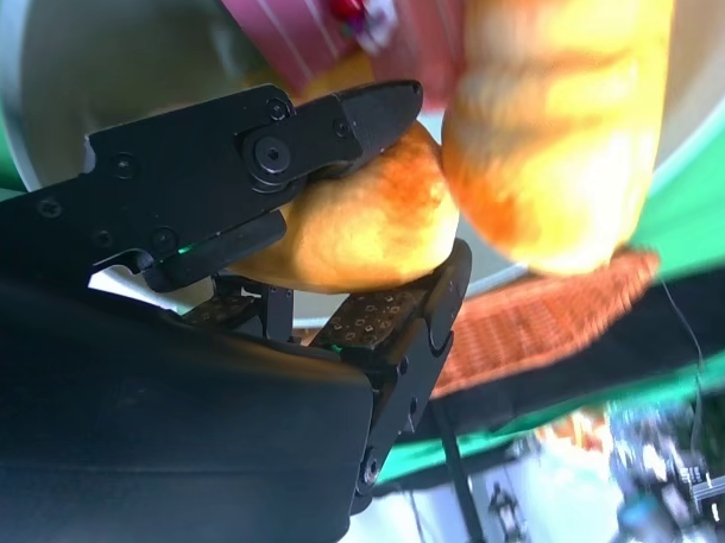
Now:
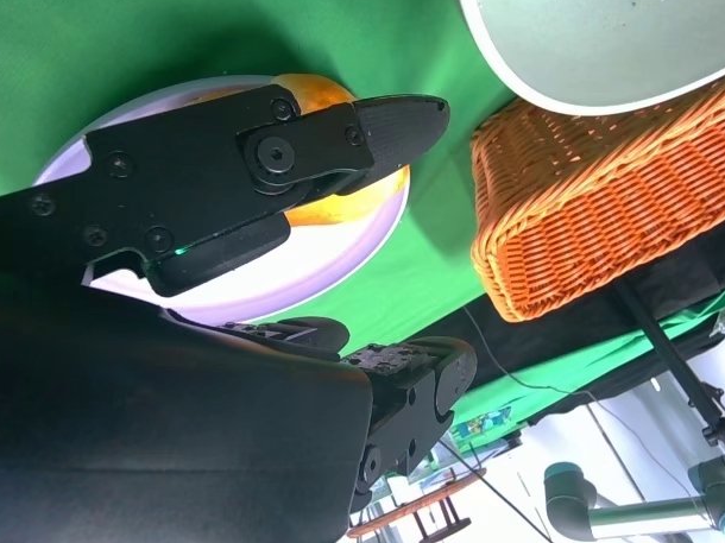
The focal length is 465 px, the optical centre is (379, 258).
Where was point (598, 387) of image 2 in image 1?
[406, 481]
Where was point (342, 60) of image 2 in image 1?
hidden
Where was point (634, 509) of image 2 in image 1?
out of view
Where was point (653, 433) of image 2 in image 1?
[454, 530]
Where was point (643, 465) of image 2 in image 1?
out of view
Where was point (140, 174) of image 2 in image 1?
on the gripper
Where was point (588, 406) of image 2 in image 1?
[408, 493]
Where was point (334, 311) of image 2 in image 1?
hidden
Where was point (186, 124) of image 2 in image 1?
on the gripper
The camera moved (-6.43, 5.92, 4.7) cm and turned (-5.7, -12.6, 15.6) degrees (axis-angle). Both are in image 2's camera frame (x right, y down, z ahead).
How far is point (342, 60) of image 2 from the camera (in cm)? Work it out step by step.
Match in image 1: hidden, so can't triangulate
Estimated depth ~ 21.0 cm
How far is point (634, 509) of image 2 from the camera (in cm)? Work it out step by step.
Match in image 1: out of view, so can't triangulate
Estimated depth ~ 115.7 cm
